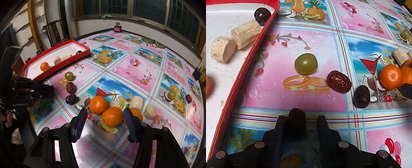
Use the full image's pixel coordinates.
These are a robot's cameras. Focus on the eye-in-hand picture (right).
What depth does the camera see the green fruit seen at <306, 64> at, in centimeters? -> roughly 14.5 centimeters
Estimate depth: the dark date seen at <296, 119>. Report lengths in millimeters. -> roughly 118 millimeters
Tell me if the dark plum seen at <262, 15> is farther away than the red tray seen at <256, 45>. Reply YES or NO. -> YES
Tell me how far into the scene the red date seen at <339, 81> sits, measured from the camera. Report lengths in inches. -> roughly 5.6 inches
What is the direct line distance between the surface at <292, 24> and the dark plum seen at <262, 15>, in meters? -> roughly 0.052 meters
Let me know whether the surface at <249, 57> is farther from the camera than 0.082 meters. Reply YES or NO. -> YES
